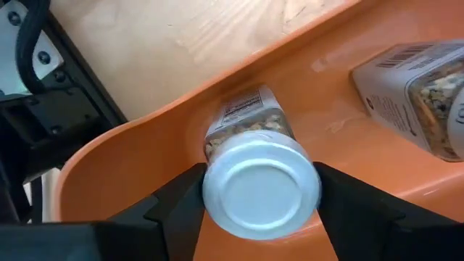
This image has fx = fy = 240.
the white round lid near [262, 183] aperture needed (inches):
1.7
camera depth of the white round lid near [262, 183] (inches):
3.4
